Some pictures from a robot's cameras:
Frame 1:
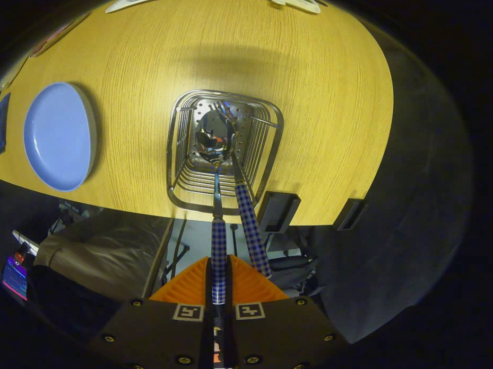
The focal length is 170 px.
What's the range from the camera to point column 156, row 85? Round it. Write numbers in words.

seventeen centimetres

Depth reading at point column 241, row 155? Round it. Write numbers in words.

twenty-three centimetres

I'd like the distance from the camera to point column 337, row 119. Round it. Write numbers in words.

twenty-two centimetres

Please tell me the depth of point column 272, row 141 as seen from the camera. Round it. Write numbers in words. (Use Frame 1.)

twenty-two centimetres

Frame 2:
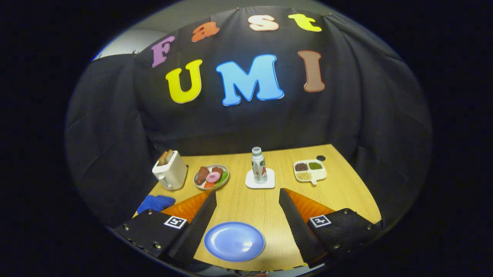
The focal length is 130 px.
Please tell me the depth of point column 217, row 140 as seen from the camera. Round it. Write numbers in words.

eighty-two centimetres

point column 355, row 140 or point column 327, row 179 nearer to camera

point column 327, row 179

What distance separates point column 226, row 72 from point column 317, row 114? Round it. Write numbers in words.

fifty-nine centimetres

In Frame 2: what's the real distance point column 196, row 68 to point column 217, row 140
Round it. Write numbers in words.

fifty-five centimetres

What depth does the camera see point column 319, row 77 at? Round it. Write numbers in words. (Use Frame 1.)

nineteen centimetres

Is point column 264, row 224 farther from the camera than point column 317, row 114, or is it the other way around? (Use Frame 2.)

point column 317, row 114

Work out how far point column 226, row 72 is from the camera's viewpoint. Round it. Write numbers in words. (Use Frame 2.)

fifty-eight centimetres

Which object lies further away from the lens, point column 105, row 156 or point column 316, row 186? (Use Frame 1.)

point column 316, row 186

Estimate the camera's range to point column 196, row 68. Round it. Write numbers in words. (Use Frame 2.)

fifty-seven centimetres

